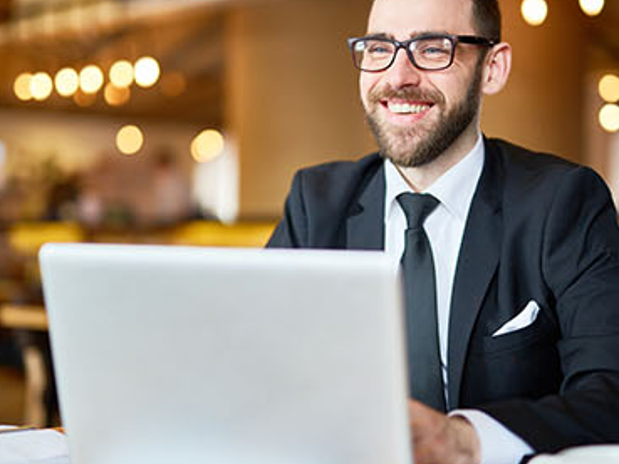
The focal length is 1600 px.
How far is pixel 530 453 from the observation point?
1.60 metres

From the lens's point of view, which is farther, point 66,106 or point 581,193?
point 66,106

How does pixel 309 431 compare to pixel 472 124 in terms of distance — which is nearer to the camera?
pixel 309 431

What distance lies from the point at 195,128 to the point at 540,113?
10.4 metres

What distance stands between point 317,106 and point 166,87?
5406 mm

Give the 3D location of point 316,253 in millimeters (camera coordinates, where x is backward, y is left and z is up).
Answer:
(-1204, -3, -16)

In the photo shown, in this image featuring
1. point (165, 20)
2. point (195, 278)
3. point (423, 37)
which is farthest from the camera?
point (165, 20)

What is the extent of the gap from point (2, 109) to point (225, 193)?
7205 millimetres

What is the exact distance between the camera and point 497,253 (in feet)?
6.15

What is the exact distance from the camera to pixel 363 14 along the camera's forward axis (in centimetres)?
1188

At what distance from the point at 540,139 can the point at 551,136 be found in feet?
0.22

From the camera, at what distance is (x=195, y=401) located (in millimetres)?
1307

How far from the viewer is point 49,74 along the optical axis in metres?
12.2

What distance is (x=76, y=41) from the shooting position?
11.7 meters

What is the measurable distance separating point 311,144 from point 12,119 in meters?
6.30

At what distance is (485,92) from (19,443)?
2.28 ft

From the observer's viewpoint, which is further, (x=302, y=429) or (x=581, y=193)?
(x=581, y=193)

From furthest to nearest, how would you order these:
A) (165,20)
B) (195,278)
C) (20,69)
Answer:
1. (20,69)
2. (165,20)
3. (195,278)

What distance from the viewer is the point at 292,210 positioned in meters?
2.09

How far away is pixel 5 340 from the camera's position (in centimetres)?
832

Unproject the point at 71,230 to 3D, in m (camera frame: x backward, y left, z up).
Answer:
(-11.26, 1.67, 0.01)

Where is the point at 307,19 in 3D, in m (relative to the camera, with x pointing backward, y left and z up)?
(-12.34, 0.03, 1.61)

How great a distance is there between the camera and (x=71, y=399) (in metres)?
1.39
